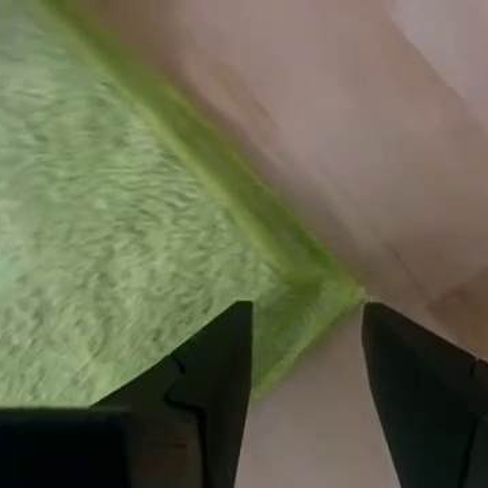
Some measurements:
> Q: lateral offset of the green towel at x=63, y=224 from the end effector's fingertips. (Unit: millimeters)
Looks like 78 mm left.
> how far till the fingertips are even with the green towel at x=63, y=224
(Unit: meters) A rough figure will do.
Close to 0.04 m.
